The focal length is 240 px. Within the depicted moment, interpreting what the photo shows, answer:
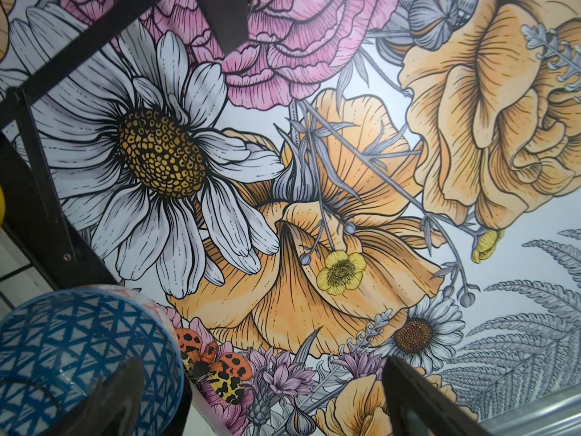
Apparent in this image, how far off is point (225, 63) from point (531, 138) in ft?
1.148

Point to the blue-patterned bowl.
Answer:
(73,351)

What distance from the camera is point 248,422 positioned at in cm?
36.2

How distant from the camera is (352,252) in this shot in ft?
1.038

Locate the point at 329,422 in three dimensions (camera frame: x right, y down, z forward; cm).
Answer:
(6.0, 30.1, 37.7)

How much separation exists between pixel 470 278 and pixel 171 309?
1.307ft

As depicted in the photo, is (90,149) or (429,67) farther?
(429,67)

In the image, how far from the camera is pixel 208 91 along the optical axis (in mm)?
257

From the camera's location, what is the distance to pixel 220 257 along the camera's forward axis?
0.976ft

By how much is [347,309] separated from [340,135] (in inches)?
8.22

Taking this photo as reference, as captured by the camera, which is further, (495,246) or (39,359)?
(495,246)

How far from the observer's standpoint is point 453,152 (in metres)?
0.305

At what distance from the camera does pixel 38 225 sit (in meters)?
0.168

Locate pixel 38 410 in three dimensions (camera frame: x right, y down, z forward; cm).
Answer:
(-16.5, 11.8, 13.6)

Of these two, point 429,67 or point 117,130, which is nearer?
point 117,130

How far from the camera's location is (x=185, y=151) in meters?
0.266

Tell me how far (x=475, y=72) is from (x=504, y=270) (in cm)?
23.2

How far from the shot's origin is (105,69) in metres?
0.241
